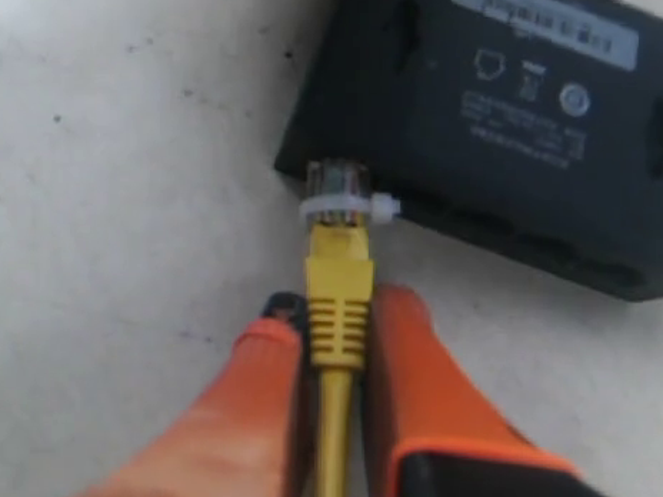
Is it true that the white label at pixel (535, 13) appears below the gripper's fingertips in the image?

No

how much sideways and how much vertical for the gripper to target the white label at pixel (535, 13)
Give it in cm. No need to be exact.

4 to the right, 5 up

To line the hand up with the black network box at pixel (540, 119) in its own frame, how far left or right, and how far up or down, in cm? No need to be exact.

4 to the right, 3 up

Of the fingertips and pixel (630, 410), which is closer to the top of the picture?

The fingertips

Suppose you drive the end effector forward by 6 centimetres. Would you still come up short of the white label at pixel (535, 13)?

No

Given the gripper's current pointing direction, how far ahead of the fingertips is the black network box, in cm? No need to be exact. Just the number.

2

